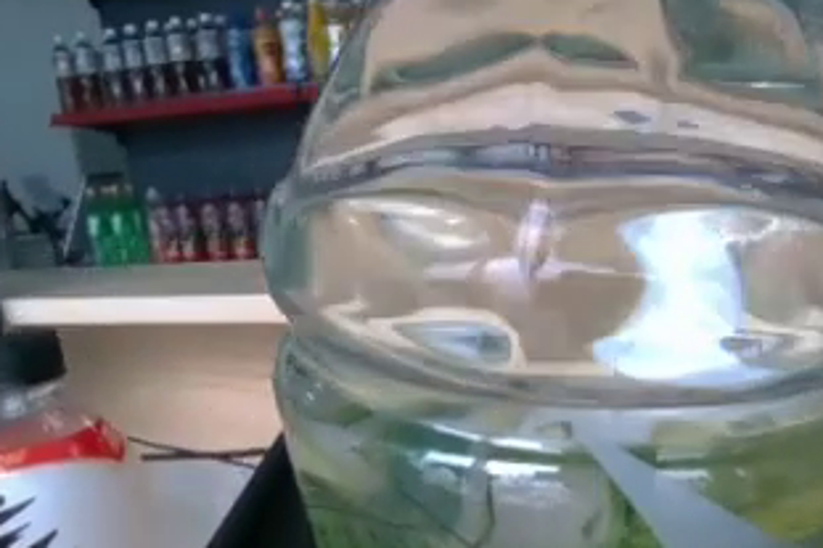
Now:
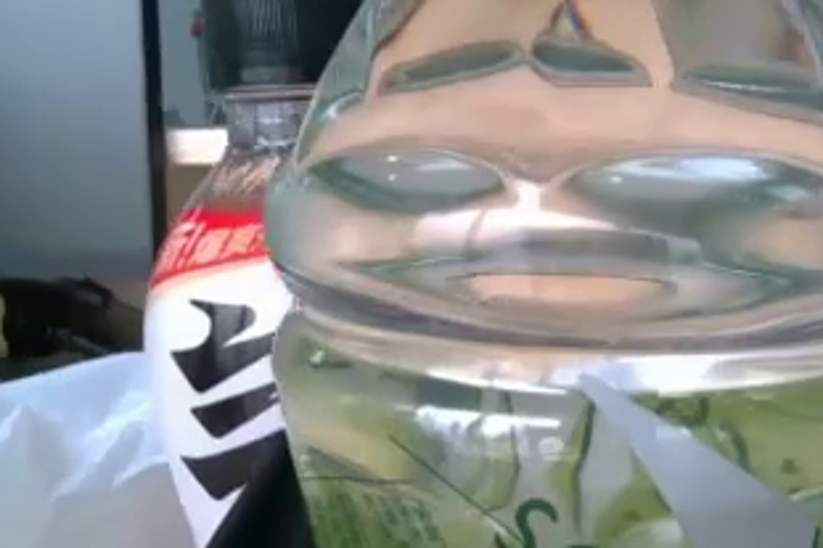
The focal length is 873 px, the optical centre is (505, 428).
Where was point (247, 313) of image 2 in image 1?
[3, 497]
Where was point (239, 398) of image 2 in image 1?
[3, 537]
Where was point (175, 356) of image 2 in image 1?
out of view
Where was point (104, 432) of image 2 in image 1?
out of view
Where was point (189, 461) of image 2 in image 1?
out of view
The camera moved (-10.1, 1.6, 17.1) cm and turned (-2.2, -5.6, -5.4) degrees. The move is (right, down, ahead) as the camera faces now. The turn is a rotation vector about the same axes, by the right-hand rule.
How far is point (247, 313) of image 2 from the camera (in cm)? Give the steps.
Same point in image 1: (3, 497)
Lens distortion: small
With the camera's turn undone = (3, 497) rotated by (2.2, 5.6, 5.4) degrees = (109, 420)
Shift in x = 109 - 247 = -138 px
Pixels from centre = 109 - 505 = -396 px
Depth = (focal length * move right - pixels from centre * move ahead) / shift = (873 * (-10.1) - (-396) * 17.1) / (-138) = (-8817.3 - (-6771.6)) / (-138) = -2045.7 / (-138) = 14.8 cm
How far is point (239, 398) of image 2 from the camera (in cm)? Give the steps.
Same point in image 1: (3, 537)
Lens distortion: small
With the camera's turn undone = (3, 537) rotated by (2.2, 5.6, 5.4) degrees = (106, 457)
Shift in x = 106 - 239 = -133 px
Pixels from centre = 106 - 505 = -399 px
Depth = (focal length * move right - pixels from centre * move ahead) / shift = (873 * (-10.1) - (-399) * 17.1) / (-133) = (-8817.3 - (-6822.9)) / (-133) = -1994.4 / (-133) = 15.0 cm
